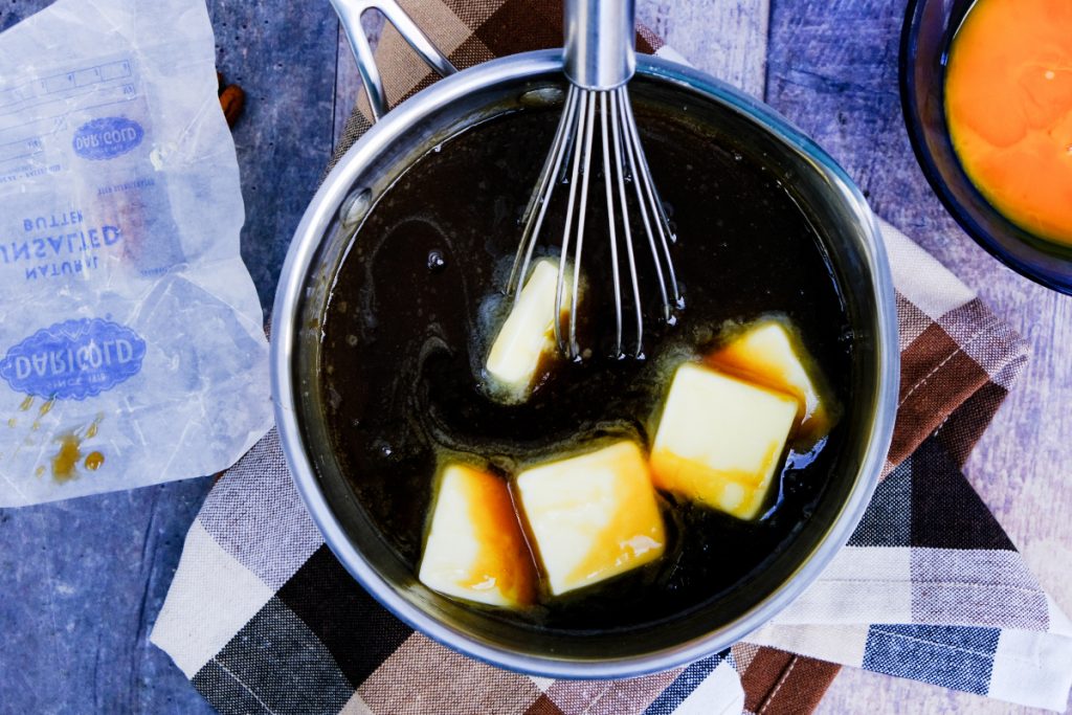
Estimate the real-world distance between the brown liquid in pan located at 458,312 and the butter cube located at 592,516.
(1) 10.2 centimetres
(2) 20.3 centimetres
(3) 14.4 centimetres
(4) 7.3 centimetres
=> (4)
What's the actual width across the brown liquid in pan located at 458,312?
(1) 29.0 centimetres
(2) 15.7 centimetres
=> (2)
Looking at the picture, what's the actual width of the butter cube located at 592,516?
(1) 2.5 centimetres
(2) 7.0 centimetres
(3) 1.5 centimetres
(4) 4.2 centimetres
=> (4)
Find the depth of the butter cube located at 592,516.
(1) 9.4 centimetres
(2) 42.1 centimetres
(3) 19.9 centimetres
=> (2)
